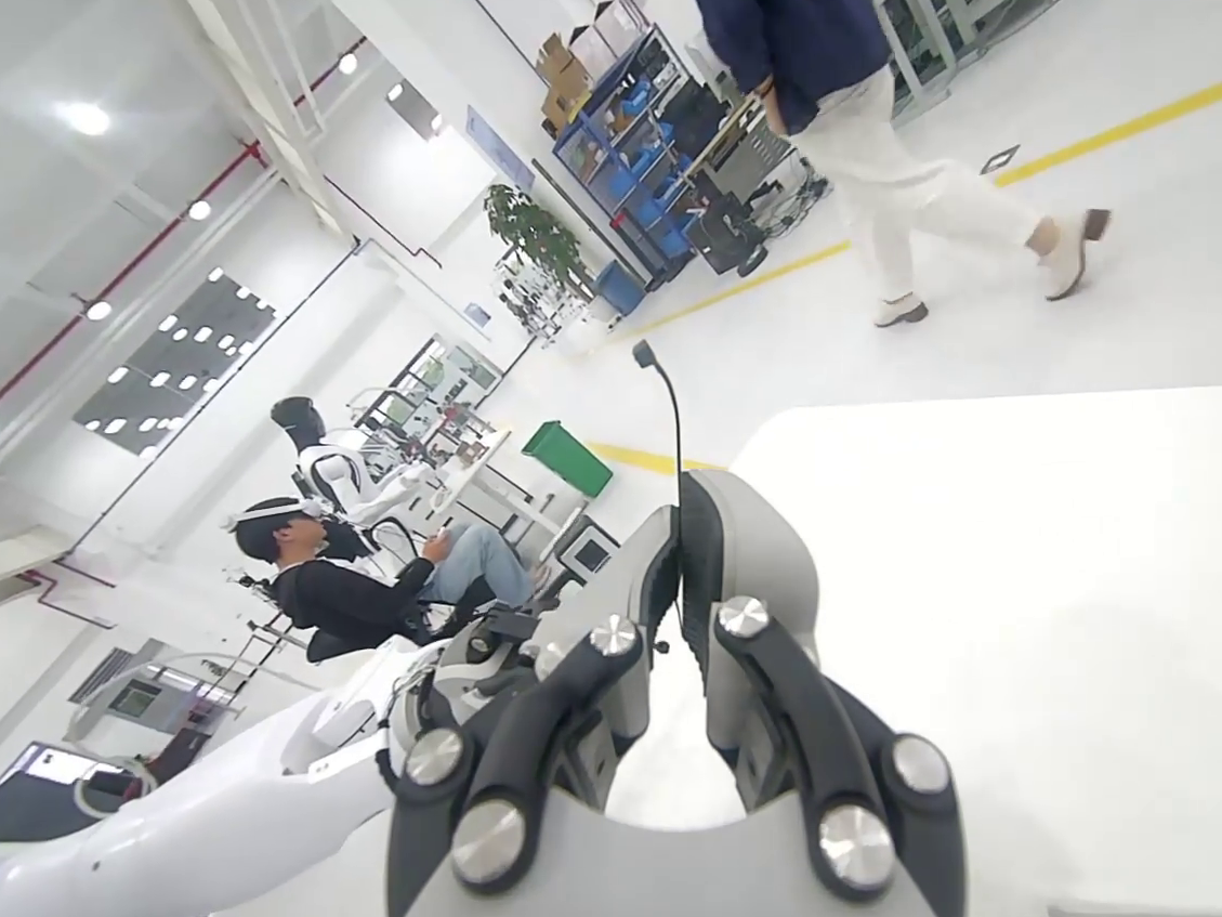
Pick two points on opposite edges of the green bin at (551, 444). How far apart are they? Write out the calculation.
Real size ≈ 47.4 cm
Opposite edges: (536, 433), (601, 488)
Apparent size = √((601 - 536)² + (488 - 433)²) = 85 px
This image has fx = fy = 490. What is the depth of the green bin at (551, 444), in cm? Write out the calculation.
Depth = focal length · real size / apparent size = 490 · 47.4 / 85 = 273.2 cm
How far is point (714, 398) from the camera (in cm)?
255.2
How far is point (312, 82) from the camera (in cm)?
474.9
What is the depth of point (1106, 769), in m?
0.211
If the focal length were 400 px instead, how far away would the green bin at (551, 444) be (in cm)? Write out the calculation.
Depth = focal length · real size / apparent size = 400 · 47.4 / 85 = 223.1 cm
